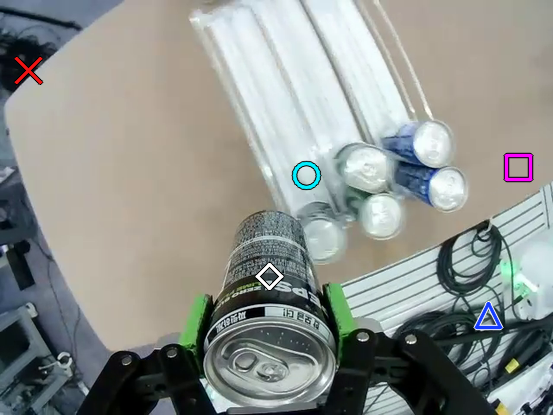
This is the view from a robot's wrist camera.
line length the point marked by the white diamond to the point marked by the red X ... 203.2 cm
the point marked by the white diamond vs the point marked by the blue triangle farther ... The point marked by the blue triangle
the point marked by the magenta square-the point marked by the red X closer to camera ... The point marked by the magenta square
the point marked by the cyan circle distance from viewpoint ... 45.2 cm
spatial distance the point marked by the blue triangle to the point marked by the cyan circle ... 61.2 cm
